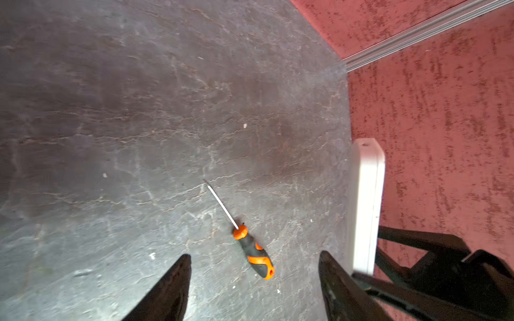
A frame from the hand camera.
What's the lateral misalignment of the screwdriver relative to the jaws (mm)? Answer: 6 to the right
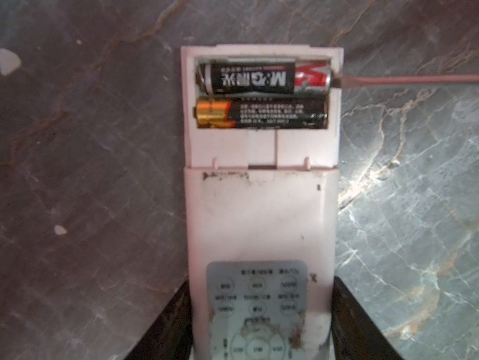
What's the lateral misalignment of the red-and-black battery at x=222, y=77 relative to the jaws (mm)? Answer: 11 to the left
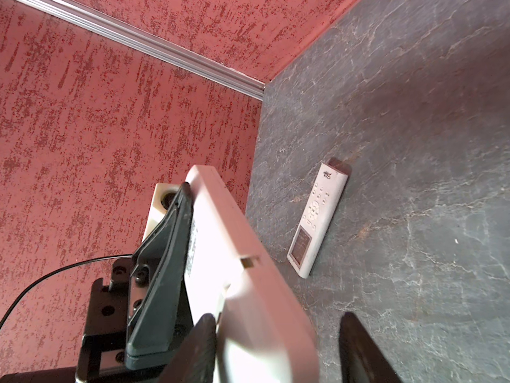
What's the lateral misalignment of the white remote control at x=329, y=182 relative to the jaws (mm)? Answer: 82 to the right
